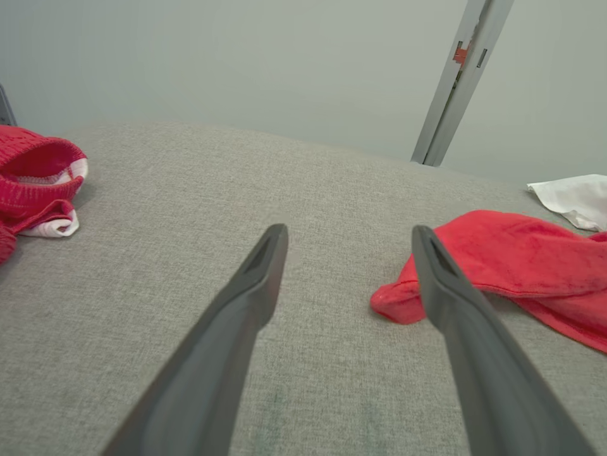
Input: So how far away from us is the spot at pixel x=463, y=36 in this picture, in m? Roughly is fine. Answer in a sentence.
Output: The range from the camera to the spot at pixel x=463, y=36 is 0.54 metres.
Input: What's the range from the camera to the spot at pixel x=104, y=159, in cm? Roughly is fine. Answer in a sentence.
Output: Looking through the camera, the spot at pixel x=104, y=159 is about 31 centimetres away.
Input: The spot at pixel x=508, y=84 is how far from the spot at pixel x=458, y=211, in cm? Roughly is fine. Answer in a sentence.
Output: Measured in 3D, the distance from the spot at pixel x=458, y=211 to the spot at pixel x=508, y=84 is 46 centimetres.
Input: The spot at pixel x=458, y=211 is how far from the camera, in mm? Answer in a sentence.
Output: From the viewpoint of this photo, the spot at pixel x=458, y=211 is 308 millimetres away.
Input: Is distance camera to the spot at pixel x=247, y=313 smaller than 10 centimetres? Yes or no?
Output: yes
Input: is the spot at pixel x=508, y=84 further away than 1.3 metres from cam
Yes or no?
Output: no
